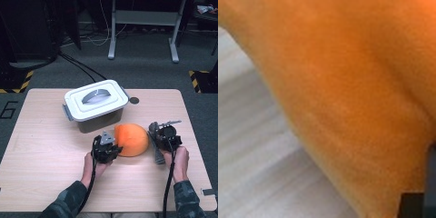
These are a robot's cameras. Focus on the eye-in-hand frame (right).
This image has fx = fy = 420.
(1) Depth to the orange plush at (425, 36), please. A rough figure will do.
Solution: 8 centimeters from the camera.
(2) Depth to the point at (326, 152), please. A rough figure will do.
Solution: 11 centimeters from the camera.
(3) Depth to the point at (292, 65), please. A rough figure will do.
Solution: 11 centimeters from the camera.
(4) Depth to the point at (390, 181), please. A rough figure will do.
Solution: 10 centimeters from the camera.
